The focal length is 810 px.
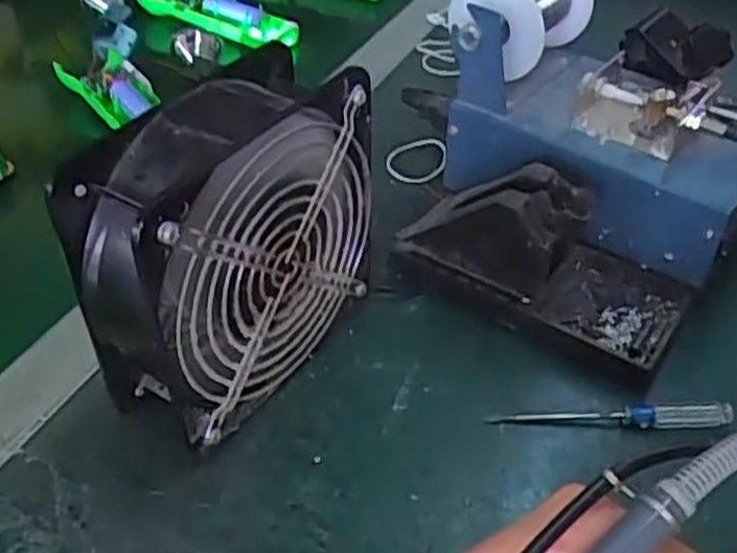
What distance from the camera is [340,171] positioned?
1.311ft

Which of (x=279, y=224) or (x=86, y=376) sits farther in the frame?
(x=86, y=376)

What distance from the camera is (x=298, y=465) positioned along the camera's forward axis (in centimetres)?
38.9

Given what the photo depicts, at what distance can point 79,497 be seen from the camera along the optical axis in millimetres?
379

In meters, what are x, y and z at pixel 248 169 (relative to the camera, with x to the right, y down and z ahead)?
(-0.050, -0.044, 0.334)

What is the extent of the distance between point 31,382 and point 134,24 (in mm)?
523

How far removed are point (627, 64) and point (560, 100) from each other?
61mm

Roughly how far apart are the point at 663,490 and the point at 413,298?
0.804 ft

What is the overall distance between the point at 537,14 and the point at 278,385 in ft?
0.994

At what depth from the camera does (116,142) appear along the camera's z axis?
1.127ft

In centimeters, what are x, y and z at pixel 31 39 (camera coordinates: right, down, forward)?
(-42.2, -29.7, 101.4)

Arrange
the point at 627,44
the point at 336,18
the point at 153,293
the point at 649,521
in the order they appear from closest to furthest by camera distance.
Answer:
the point at 649,521, the point at 153,293, the point at 627,44, the point at 336,18

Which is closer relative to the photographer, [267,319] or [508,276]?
[267,319]

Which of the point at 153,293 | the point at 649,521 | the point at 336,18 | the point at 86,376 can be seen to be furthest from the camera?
the point at 336,18

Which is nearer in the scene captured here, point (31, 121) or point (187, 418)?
point (187, 418)

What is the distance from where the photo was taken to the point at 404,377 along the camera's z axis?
1.410 feet

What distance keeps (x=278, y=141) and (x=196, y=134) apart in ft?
0.115

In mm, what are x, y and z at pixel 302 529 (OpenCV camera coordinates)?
(-30, 115, 365)

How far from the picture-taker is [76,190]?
0.331 metres

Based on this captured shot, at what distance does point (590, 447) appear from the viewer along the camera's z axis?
39.9 centimetres

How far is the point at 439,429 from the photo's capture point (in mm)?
406

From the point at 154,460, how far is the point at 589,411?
218 millimetres

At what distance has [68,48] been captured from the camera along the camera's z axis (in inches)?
34.92
